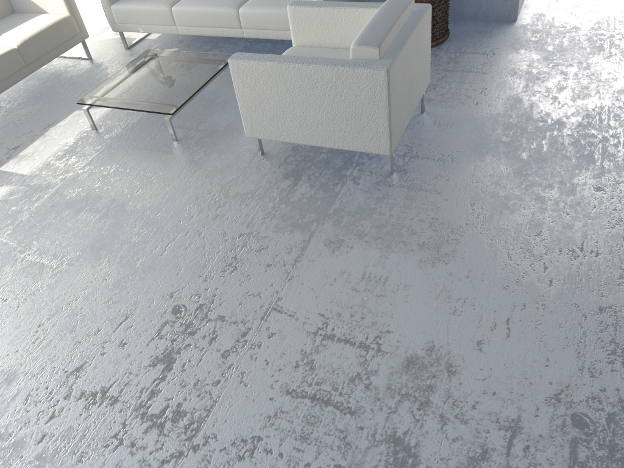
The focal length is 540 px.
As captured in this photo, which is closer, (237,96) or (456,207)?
(456,207)

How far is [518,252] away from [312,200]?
0.98 m

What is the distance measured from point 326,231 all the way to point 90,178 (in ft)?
4.83

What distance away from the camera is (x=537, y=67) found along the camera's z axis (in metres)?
3.33

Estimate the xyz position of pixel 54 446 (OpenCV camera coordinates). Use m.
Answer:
(-0.88, 0.72, 1.84)

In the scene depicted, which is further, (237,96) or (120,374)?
(237,96)

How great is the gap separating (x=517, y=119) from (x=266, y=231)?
1524 mm

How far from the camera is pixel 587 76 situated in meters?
3.18

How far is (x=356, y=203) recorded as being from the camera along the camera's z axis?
2591 millimetres

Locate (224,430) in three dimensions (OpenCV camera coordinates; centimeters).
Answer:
(-29, 66, 180)

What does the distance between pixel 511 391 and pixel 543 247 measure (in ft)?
2.34

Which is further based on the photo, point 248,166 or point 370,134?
point 248,166

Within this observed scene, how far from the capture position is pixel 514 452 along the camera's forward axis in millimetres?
1629

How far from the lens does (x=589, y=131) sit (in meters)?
2.77

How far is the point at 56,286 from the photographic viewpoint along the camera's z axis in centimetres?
243

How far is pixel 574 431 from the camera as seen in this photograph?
5.42 feet

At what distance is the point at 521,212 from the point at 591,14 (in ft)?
7.35

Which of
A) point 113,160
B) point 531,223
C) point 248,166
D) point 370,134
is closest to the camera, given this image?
point 531,223

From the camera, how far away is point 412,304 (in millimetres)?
2094

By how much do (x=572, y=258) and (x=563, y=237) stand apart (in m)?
0.13

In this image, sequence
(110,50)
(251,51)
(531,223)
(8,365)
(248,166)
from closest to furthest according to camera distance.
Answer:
(8,365) < (531,223) < (248,166) < (251,51) < (110,50)

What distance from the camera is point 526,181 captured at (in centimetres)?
255

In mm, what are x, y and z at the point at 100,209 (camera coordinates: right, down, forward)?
(-1103, -125, 2816)
